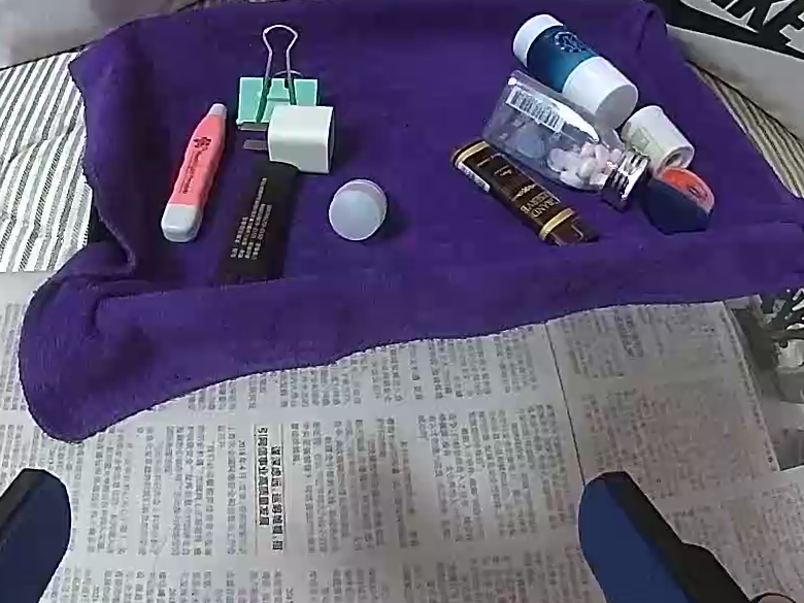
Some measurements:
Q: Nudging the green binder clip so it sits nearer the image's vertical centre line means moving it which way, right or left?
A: Right
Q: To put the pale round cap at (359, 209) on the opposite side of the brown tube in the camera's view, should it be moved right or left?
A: Right
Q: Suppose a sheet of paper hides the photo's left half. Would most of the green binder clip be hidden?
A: Yes
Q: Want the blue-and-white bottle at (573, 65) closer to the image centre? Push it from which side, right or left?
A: Right
